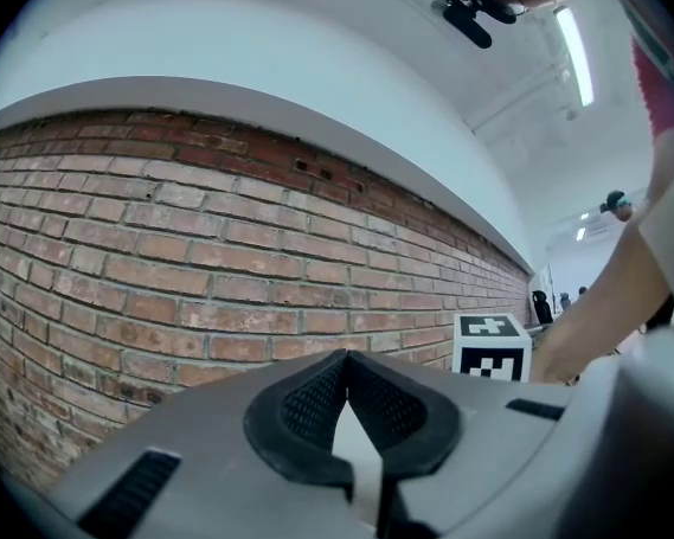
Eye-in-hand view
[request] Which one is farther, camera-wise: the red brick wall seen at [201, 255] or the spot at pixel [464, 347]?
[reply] The red brick wall seen at [201, 255]
